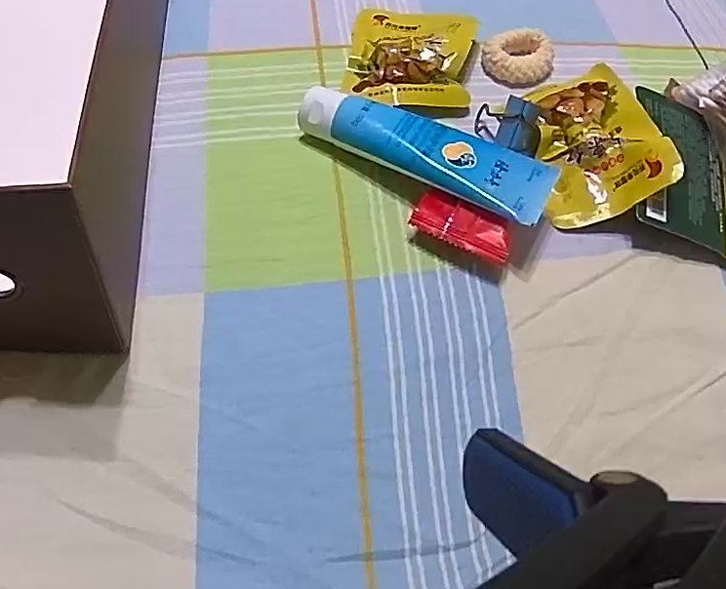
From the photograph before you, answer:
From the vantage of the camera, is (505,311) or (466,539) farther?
(505,311)

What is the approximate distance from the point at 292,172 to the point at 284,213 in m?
0.028

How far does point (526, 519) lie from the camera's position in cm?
11.3

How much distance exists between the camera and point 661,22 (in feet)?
1.675

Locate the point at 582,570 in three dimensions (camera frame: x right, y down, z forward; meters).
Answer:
(0.026, 0.031, 0.077)

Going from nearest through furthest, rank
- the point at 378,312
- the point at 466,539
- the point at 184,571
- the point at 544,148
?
1. the point at 184,571
2. the point at 466,539
3. the point at 378,312
4. the point at 544,148

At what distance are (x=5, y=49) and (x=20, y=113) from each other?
66mm

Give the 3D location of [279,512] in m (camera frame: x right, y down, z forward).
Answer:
(-0.032, 0.090, 0.291)

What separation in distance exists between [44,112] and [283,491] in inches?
10.24

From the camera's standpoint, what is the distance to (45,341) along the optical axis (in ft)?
0.990

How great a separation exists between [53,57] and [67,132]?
7.2 centimetres

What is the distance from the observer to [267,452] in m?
0.304

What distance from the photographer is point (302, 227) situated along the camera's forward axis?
367 mm

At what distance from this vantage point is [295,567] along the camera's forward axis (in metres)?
0.280

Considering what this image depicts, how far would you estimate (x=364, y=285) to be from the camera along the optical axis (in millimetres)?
354

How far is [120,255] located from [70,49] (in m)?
0.202

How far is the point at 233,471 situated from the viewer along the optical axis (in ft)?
0.976

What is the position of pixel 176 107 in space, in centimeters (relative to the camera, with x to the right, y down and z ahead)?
(-10.6, -10.8, 40.0)

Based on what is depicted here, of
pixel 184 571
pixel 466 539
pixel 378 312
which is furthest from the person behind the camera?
pixel 378 312

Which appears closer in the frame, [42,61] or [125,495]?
[125,495]

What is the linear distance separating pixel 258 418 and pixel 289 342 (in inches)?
1.57

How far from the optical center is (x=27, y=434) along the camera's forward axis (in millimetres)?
290

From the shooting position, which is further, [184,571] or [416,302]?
[416,302]
